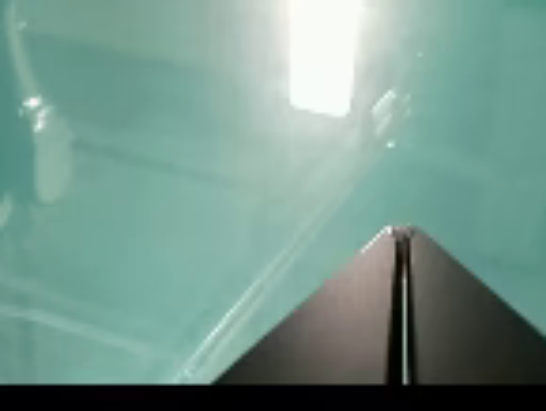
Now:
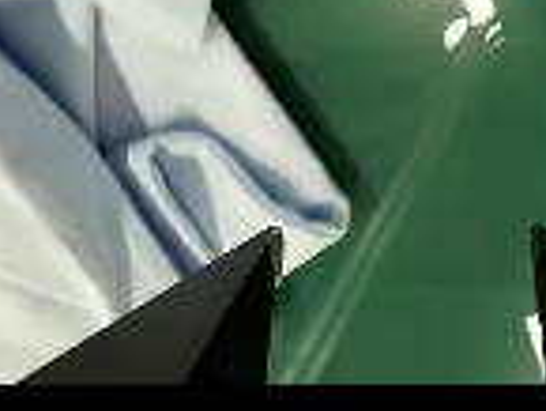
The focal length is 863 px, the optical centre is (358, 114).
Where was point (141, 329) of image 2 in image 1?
on the gripper
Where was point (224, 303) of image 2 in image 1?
on the gripper
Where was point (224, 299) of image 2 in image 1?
on the gripper
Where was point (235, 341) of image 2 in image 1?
on the gripper
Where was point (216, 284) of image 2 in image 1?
on the gripper
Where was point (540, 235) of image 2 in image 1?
on the gripper
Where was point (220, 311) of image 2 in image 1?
on the gripper
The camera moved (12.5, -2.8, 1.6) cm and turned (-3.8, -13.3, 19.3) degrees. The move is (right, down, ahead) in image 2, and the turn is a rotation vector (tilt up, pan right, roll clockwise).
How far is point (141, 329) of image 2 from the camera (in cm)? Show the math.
Match in image 1: it moves with the camera, so can't triangulate
Estimated depth ≈ 14.3 cm
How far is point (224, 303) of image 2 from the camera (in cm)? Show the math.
Match in image 1: it moves with the camera, so can't triangulate
Estimated depth ≈ 15.7 cm
